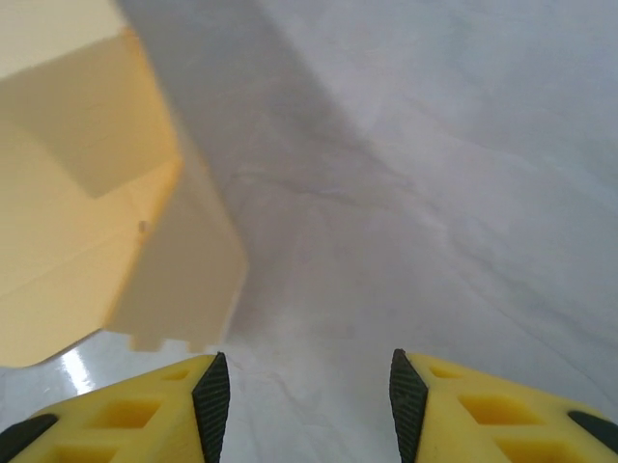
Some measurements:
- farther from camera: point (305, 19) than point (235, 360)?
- Yes.
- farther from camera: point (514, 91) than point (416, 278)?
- Yes.
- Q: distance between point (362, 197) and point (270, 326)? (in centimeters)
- 7.8cm.
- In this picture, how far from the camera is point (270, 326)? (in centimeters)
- 17.6cm.
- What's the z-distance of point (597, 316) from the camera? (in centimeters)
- 17.1cm.
